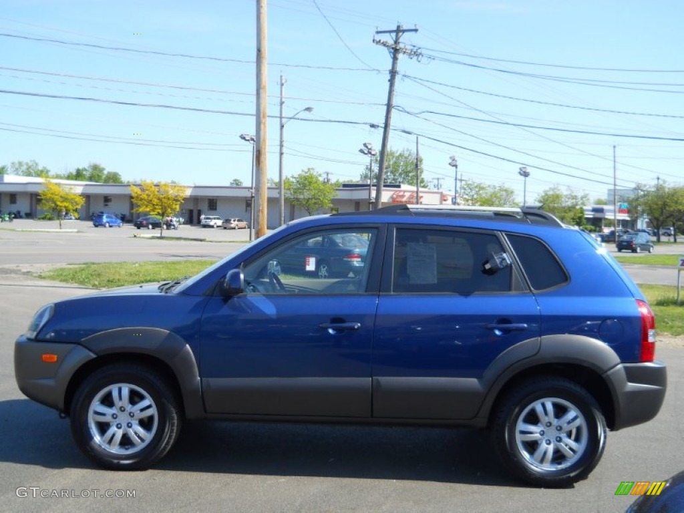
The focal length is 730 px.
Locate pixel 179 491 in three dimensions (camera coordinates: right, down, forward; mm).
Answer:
(-1084, 1570, 4883)

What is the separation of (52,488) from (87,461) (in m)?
0.55

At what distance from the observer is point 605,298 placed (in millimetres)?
5129

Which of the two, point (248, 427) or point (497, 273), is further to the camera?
point (248, 427)

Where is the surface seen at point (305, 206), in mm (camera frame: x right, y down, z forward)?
(-3535, -4897, 71125)

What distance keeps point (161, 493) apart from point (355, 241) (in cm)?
220

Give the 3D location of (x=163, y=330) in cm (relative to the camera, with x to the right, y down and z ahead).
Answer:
(-125, 52, 513)

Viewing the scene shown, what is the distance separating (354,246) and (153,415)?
6.20ft

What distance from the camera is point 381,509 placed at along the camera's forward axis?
4664 mm

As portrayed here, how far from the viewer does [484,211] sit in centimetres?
569

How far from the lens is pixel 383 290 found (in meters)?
5.21

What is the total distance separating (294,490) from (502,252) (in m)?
2.21

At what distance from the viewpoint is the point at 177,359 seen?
511 cm

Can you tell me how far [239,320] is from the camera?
5.12m

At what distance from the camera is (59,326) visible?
5.27 metres

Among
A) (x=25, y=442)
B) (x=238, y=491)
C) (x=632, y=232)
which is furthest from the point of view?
(x=632, y=232)

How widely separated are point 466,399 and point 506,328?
57 cm

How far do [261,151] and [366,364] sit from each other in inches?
505

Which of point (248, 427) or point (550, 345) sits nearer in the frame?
point (550, 345)

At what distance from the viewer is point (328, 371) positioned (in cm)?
507

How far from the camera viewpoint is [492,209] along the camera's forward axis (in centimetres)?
577

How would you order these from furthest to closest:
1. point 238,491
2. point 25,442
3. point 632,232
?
point 632,232 → point 25,442 → point 238,491

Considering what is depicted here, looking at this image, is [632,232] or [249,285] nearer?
[249,285]
